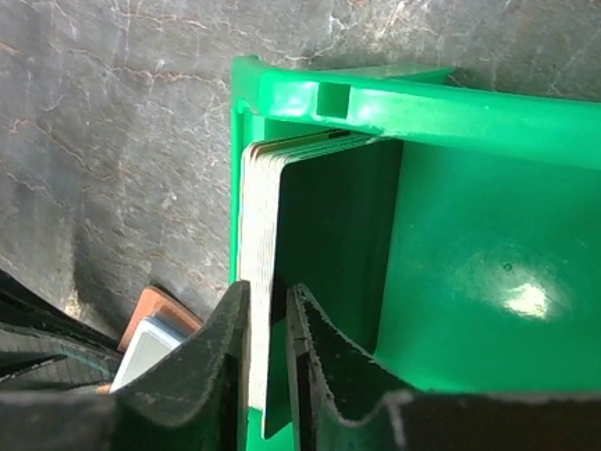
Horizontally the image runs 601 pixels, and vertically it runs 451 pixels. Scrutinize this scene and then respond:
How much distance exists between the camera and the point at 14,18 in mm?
256

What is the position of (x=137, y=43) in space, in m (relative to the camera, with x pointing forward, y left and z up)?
(0.227, 0.069, 0.077)

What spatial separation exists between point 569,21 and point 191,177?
0.491 feet

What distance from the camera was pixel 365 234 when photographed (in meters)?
0.178

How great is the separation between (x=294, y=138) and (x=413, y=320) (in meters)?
0.093

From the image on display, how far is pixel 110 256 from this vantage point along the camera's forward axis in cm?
27.1

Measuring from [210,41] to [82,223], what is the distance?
0.122 metres

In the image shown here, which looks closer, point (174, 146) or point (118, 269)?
point (174, 146)

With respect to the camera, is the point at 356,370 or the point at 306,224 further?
the point at 306,224

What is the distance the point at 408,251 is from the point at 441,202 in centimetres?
2.2

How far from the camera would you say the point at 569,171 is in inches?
6.48

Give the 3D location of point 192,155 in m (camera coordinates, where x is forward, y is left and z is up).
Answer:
(0.230, 0.046, 0.030)

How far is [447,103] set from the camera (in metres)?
0.107

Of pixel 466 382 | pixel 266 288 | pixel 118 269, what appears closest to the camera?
pixel 266 288

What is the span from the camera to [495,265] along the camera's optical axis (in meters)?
0.183

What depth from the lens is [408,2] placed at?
0.571ft

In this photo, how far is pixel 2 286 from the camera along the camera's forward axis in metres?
0.247

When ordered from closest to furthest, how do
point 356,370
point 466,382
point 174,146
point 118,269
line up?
point 356,370
point 466,382
point 174,146
point 118,269

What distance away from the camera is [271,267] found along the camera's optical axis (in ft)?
0.451

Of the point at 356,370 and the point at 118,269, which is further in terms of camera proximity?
the point at 118,269

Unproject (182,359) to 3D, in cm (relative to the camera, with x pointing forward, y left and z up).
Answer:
(9.1, 2.0, -2.3)

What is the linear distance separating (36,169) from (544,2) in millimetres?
243

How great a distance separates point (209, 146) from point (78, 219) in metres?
0.096
